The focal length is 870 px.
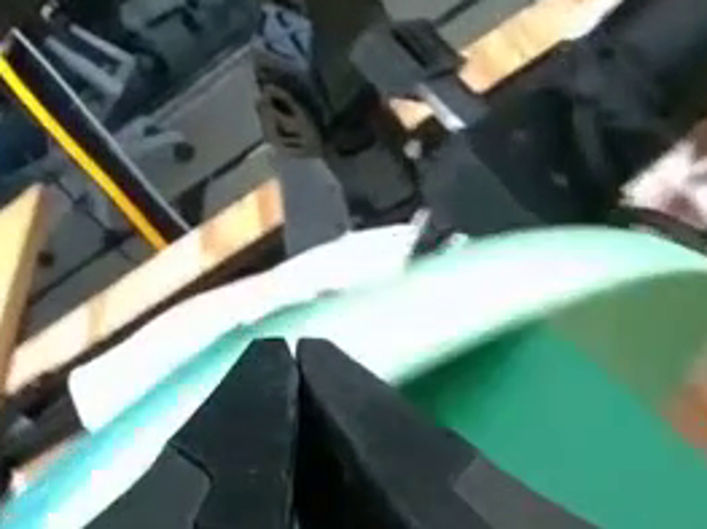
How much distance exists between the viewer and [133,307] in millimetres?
784

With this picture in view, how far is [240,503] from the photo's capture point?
65 millimetres

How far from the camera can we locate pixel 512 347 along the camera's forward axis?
173 mm

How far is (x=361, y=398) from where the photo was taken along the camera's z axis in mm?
87

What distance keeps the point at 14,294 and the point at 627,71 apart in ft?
2.959

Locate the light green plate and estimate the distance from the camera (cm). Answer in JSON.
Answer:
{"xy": [555, 345], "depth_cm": 17.7}

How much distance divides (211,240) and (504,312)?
24.77 inches

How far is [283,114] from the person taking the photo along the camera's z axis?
50.2 cm

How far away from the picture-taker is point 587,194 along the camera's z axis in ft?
1.063

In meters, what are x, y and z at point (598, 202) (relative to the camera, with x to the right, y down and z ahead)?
(0.083, -0.022, 0.325)

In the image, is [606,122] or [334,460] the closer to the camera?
[334,460]

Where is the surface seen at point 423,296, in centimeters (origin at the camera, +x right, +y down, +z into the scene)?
(1.2, 0.6, 17.5)

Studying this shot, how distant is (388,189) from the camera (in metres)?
0.522

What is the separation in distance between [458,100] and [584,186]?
0.248ft

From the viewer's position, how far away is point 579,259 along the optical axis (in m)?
0.186

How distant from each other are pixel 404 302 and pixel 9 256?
1089 millimetres
